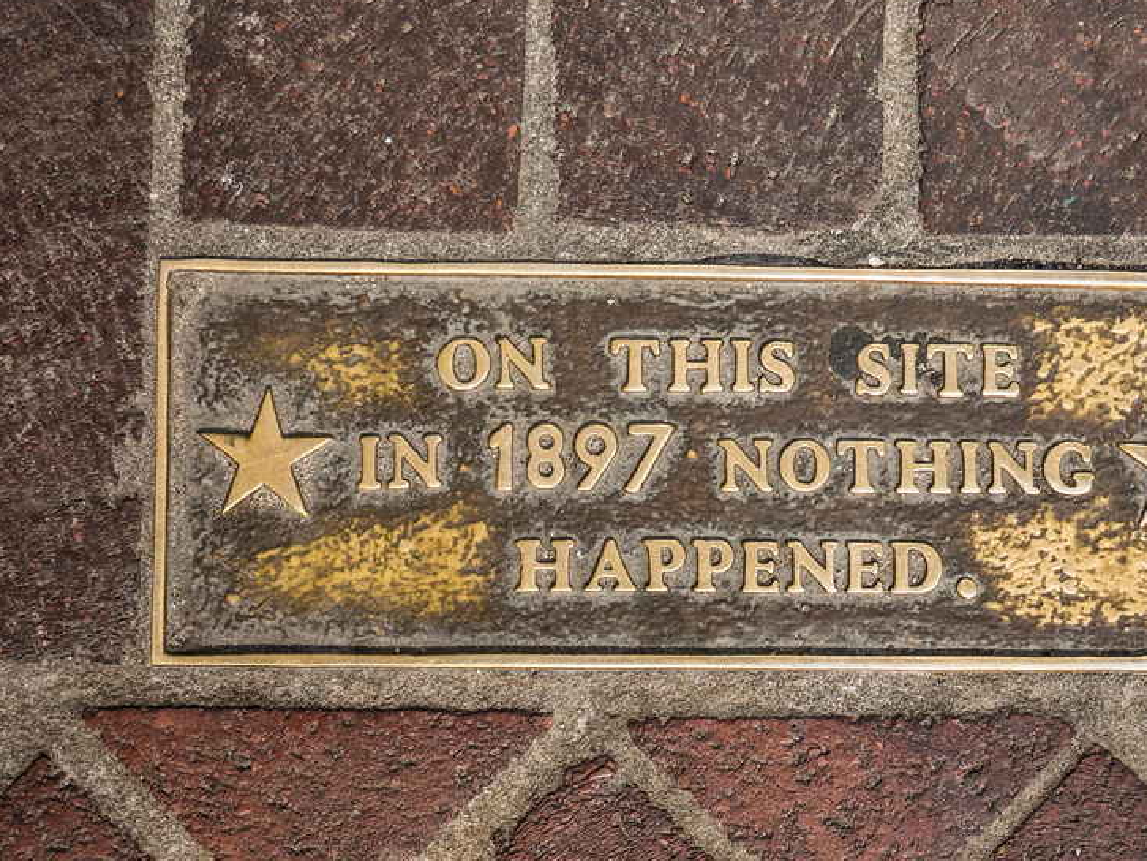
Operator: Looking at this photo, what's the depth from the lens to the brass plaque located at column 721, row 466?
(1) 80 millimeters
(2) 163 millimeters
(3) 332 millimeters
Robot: (3)
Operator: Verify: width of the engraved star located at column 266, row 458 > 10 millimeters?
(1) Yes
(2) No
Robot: (1)
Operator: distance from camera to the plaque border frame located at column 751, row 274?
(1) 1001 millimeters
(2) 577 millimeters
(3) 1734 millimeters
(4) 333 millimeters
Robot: (4)
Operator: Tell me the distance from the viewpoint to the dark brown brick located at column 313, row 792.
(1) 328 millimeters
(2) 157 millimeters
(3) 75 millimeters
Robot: (1)
